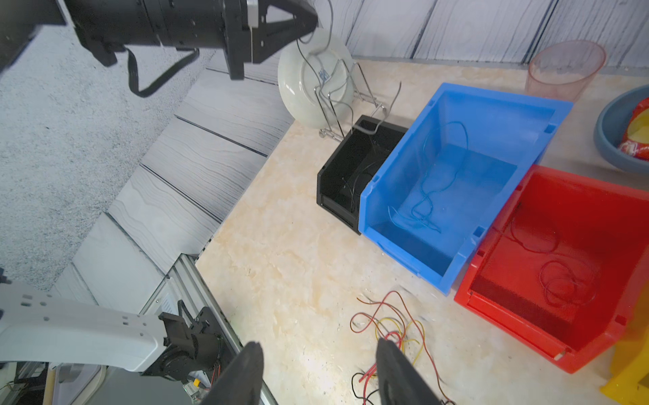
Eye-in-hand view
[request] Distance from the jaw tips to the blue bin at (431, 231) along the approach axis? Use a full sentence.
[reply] Along the gripper's pointing direction, the blue bin at (431, 231) lies ahead of the fingertips by 26.0 cm.
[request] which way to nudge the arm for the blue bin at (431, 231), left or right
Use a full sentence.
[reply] To line up with the blue bin at (431, 231), the gripper must shift right.
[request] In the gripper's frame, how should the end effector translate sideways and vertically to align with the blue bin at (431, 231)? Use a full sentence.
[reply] To line the gripper up with the blue bin at (431, 231) in its own frame, it should move 17.9 cm right and 9.9 cm down.
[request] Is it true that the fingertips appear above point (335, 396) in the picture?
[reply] Yes.
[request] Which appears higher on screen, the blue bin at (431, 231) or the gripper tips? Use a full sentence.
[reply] In the picture, the blue bin at (431, 231) appears higher than the gripper tips.
